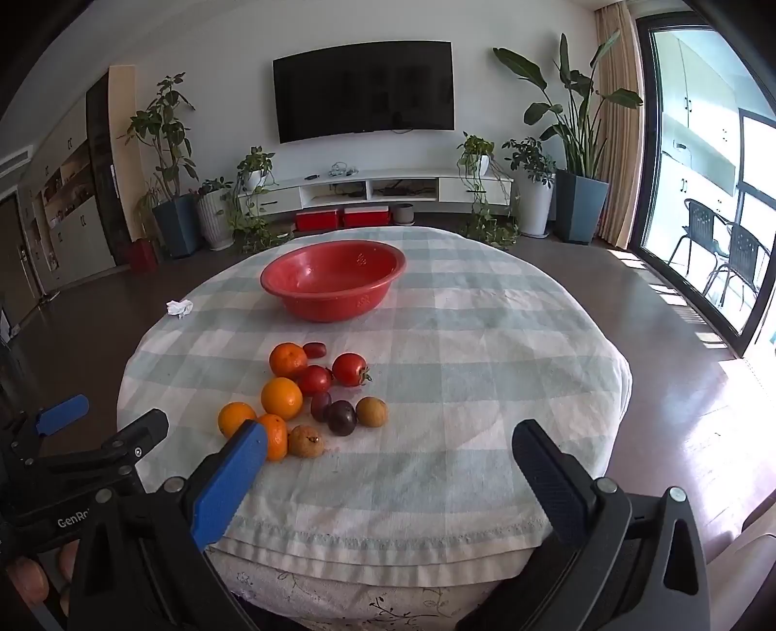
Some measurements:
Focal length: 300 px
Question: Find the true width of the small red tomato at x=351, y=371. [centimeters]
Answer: 3.3 centimeters

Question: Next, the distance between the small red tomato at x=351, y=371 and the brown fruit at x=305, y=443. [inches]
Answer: 3.4 inches

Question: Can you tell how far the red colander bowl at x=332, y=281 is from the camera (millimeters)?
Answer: 460 millimeters

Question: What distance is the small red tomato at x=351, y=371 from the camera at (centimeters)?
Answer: 27.7 centimeters

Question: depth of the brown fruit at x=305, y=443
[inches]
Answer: 8.5 inches

